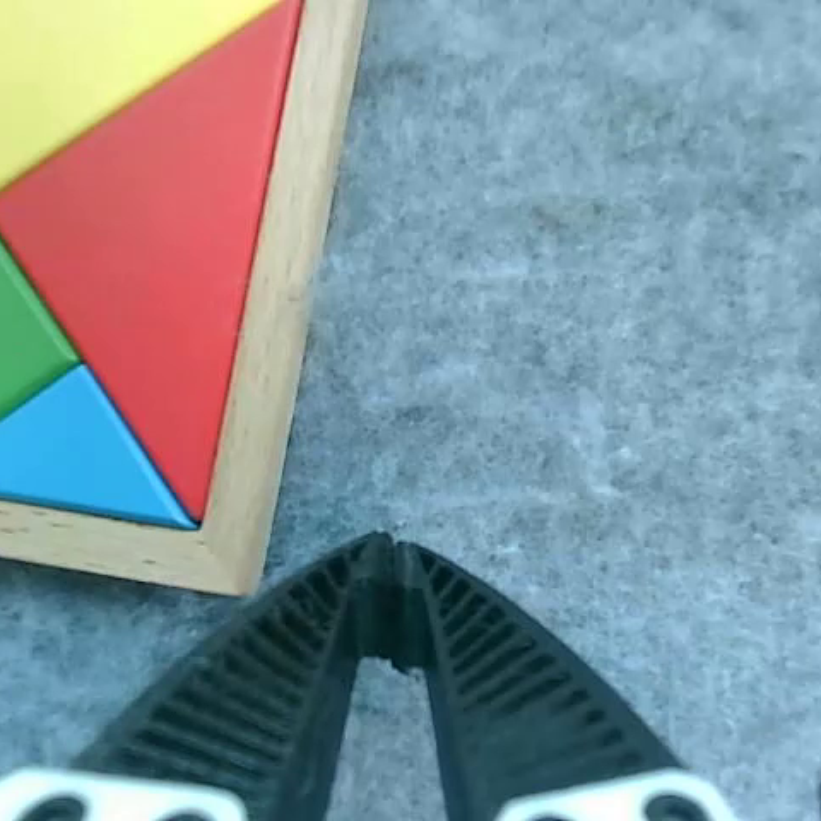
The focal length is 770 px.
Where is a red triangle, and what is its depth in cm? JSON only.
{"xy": [132, 230], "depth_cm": 13.2}
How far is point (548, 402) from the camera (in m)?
0.14
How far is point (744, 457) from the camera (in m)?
0.13
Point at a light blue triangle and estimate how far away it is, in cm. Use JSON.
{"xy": [64, 452], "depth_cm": 12.7}
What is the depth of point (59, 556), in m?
0.13
